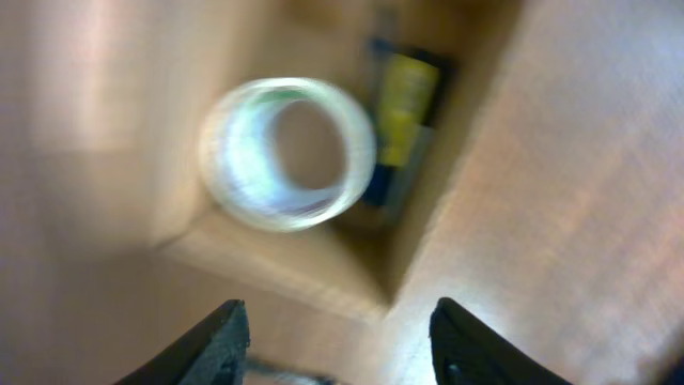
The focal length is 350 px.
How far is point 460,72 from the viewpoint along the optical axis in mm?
237

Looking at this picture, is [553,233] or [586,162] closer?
[586,162]

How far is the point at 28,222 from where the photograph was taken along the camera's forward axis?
32.1cm

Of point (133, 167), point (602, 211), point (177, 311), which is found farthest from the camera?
point (177, 311)

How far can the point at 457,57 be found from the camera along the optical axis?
0.235 meters

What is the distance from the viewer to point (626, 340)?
0.972 feet

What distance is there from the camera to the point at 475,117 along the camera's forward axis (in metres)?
0.246

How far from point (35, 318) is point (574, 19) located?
1.808 ft

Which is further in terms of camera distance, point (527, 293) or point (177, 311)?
point (177, 311)

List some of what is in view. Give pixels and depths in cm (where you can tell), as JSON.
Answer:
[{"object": "container", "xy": [273, 268], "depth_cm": 19.9}, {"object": "clear tape roll", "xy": [290, 152]}]

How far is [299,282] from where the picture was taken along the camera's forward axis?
197 mm

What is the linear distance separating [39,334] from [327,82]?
0.411 meters

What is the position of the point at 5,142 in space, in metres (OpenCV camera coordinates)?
(-0.289, -0.044, 0.294)

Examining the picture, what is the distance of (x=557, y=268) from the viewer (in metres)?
0.280

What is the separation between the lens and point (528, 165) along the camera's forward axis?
0.833ft

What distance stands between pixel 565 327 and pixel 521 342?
0.129 feet

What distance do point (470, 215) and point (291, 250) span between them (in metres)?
0.145

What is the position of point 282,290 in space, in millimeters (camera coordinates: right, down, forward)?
(-56, 88, 316)
